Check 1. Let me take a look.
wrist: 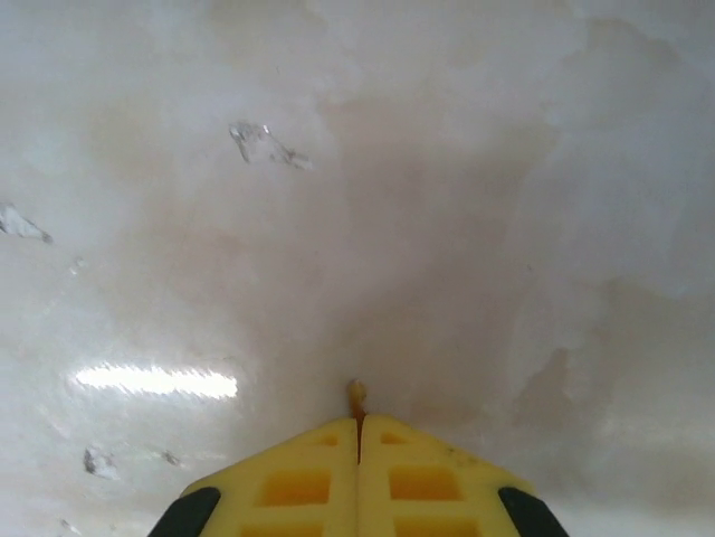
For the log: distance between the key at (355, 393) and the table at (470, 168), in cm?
approximately 5 centimeters

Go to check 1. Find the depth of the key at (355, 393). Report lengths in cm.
approximately 9 centimeters

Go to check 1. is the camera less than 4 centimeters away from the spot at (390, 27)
nope

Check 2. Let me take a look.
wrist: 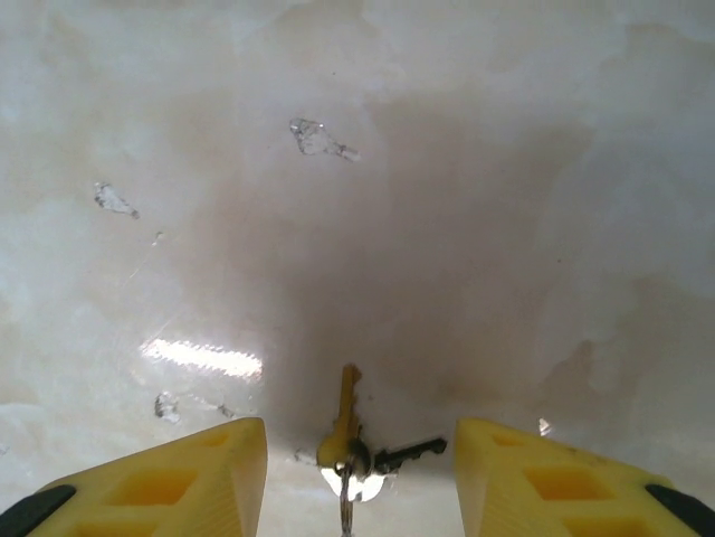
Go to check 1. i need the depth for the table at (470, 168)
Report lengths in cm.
approximately 8 centimeters

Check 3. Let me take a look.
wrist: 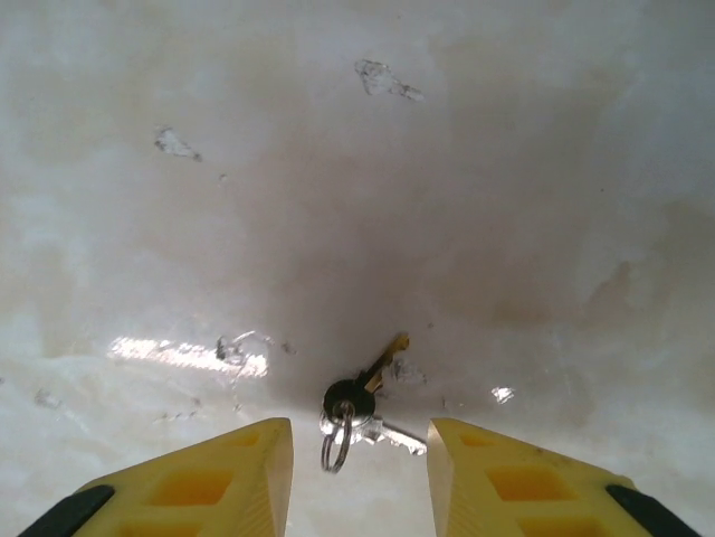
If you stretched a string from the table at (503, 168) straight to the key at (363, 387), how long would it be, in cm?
approximately 6 centimeters

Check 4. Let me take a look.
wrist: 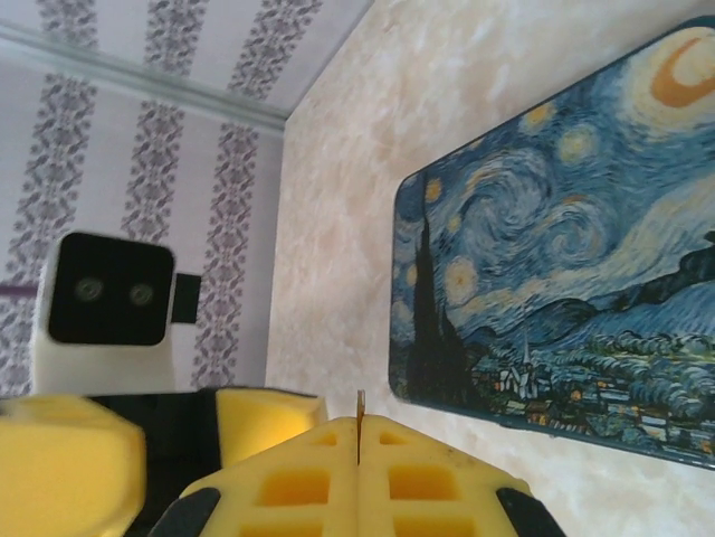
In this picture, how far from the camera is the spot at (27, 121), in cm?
approximately 66 centimeters

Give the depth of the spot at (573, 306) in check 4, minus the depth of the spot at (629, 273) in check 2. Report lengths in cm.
6 centimeters

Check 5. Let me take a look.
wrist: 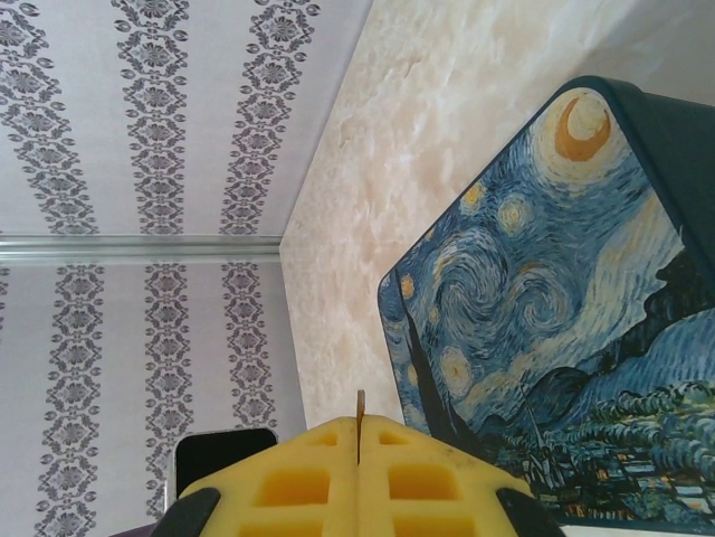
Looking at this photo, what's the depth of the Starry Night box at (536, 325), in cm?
approximately 15 centimeters

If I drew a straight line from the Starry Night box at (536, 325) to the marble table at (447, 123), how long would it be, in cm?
approximately 22 centimeters

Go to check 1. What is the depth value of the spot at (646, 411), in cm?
approximately 9 centimeters

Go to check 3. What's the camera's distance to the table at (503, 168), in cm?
approximately 10 centimeters

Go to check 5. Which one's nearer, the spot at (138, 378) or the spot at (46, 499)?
the spot at (46, 499)

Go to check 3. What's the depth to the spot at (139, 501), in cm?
approximately 6 centimeters

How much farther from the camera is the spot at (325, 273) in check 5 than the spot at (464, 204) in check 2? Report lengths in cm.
50 centimeters

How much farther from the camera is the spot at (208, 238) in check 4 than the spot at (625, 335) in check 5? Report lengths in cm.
63 centimeters

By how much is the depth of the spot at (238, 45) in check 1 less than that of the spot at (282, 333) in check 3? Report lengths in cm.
3 centimeters

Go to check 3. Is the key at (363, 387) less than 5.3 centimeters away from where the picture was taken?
nope

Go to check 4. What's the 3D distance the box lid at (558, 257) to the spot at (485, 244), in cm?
approximately 4 centimeters

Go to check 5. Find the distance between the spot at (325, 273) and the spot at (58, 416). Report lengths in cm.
approximately 46 centimeters

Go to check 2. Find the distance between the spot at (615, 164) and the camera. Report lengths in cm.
approximately 9 centimeters

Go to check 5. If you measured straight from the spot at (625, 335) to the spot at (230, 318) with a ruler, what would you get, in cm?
approximately 75 centimeters

